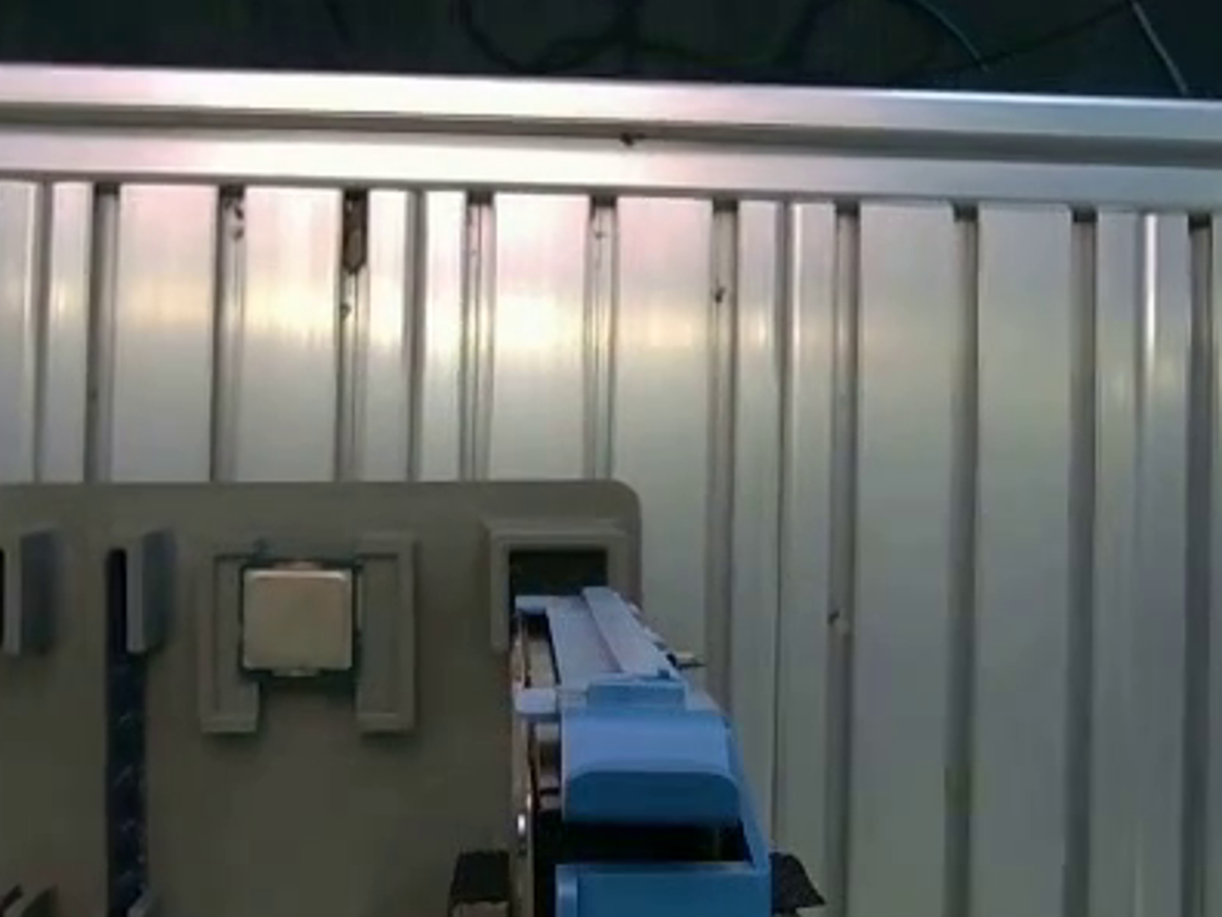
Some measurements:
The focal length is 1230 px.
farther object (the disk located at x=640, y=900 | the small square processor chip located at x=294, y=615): the small square processor chip
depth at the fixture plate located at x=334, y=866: 15 in
